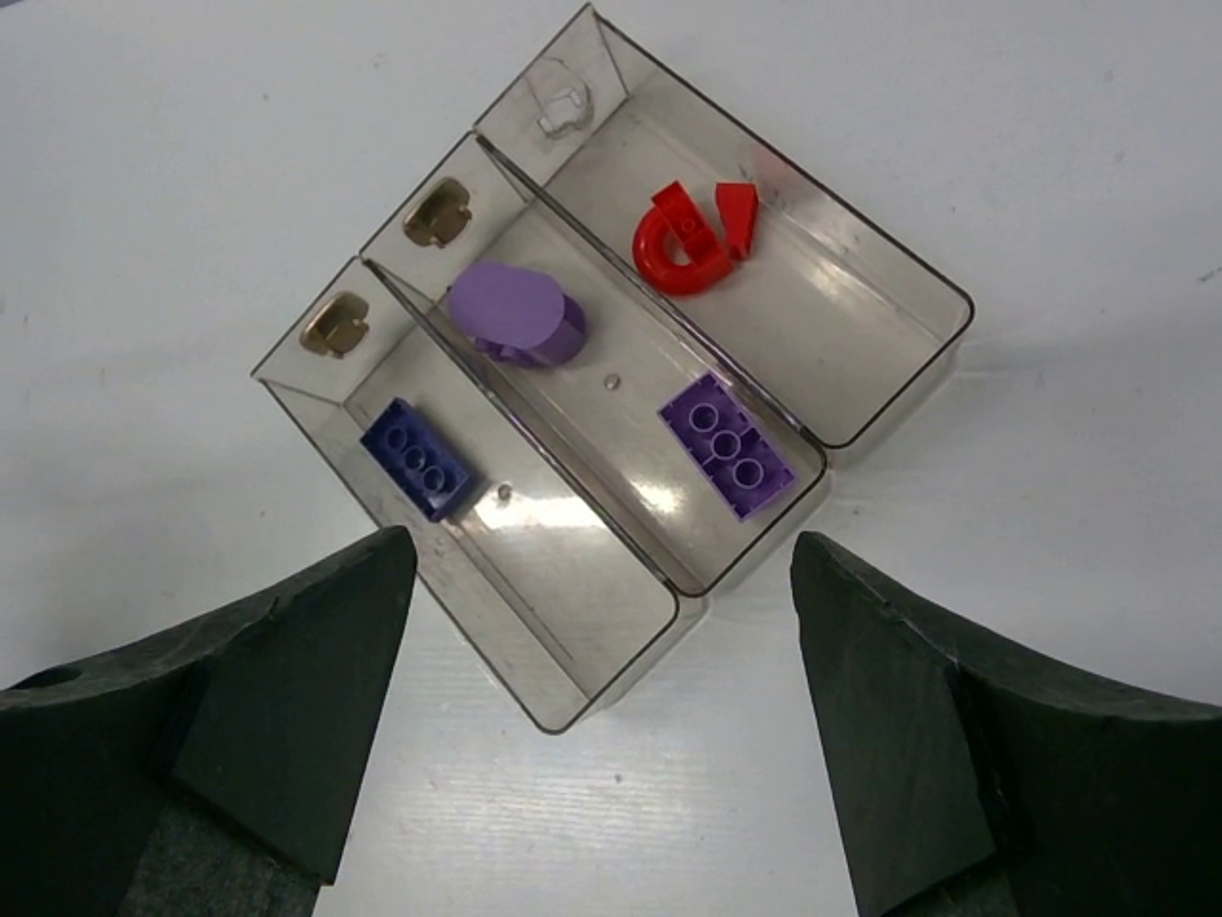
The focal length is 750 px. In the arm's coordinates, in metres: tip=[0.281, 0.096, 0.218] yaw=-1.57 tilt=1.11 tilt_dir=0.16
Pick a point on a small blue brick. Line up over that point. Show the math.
Small blue brick: pixel (430, 472)
Going straight down, the gripper lands at: (759, 584)
Offset right in the picture ≈ -0.163 m
Offset up in the picture ≈ 0.058 m
Picture right, in the arm's axes = (cos(yaw), sin(yaw)) = (cos(-1.57), sin(-1.57)) = (0.001, -1.000)
Picture up, in the arm's axes = (-sin(yaw), cos(yaw)) = (1.000, 0.001)
Move = offset right · picture right + offset up · picture up = -0.163 · (0.001, -1.000) + 0.058 · (1.000, 0.001) = (0.058, 0.163) m
New position = tip + move = (0.281, 0.096) + (0.058, 0.163) = (0.339, 0.259) m
Length of the move = √(0.058² + 0.163²) = 0.173 m
Already lined up (within 0.02 m)? 0.173 ≥ 0.02, so no
